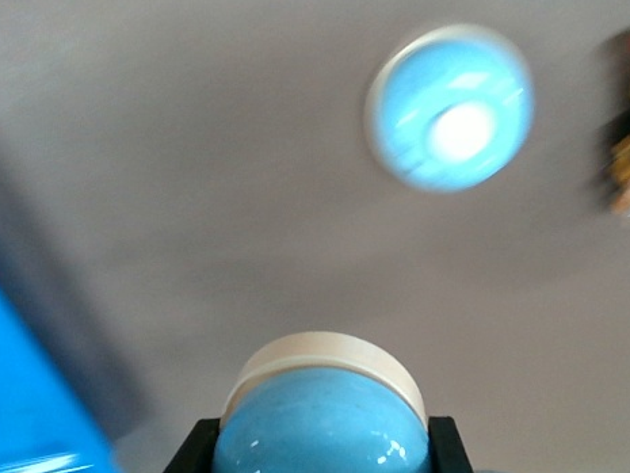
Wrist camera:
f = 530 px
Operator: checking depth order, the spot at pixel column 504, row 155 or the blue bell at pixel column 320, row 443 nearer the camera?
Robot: I'd say the blue bell at pixel column 320, row 443.
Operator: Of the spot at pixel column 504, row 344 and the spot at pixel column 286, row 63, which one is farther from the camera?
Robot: My answer is the spot at pixel column 504, row 344.
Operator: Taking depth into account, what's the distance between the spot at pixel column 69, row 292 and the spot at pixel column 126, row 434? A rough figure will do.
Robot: About 0.10 m, straight-line.
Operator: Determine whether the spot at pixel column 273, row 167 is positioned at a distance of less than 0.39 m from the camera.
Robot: yes
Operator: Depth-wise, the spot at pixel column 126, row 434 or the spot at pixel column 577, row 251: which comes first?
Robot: The spot at pixel column 577, row 251 is in front.
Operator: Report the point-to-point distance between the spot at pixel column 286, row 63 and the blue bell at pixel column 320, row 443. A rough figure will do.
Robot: Close to 0.16 m.
